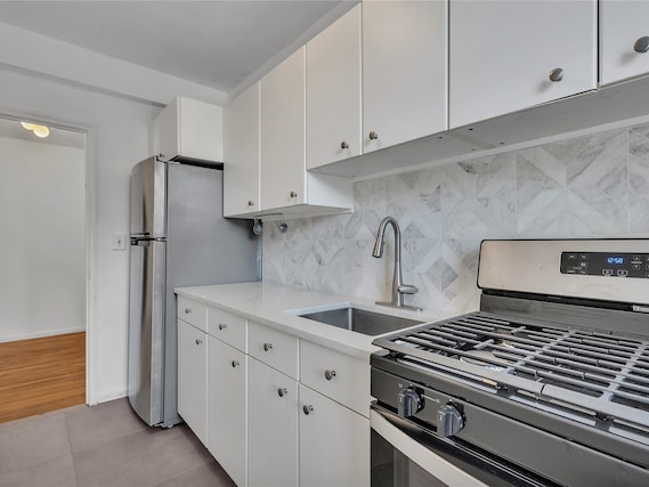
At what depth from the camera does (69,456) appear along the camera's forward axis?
1.93m

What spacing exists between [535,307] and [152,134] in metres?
2.80

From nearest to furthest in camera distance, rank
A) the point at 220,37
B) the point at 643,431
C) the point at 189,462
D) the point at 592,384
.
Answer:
the point at 643,431 → the point at 592,384 → the point at 189,462 → the point at 220,37

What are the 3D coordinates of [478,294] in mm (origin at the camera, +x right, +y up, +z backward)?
(577, -192, -1265)

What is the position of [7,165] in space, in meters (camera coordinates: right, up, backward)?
(-3.65, 0.89, -4.12)

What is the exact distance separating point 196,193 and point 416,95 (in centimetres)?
166

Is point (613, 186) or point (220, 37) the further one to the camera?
point (220, 37)

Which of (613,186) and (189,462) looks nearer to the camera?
(613,186)

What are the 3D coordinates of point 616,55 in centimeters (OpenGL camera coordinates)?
(62, 40, -71)

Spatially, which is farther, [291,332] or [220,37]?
[220,37]

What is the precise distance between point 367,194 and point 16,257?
4591 millimetres

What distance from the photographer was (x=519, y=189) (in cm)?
117

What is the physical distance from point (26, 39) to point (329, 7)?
6.26 feet

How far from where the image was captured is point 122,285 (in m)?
2.69

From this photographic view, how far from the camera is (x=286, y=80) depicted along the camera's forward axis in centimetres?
173

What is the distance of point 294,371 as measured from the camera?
1.19 metres

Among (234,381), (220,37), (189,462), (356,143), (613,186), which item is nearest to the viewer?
(613,186)

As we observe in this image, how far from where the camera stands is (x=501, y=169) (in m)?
1.22

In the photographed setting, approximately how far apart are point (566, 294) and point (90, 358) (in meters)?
2.94

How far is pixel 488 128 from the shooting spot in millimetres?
1014

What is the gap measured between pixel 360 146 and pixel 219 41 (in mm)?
1589

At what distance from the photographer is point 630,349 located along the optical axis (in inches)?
29.7

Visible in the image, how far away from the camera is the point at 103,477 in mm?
1751
